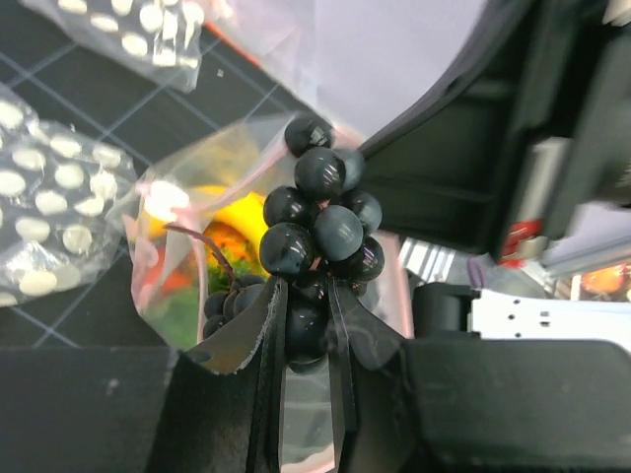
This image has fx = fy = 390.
measured depth of the spot at (36, 114):
42.7cm
depth of the spot at (578, 323):
36.1cm
sensor-to-spot at (272, 66) distance:
60.1cm
est. distance the spot at (49, 246) to the spot at (578, 323):
51.6cm
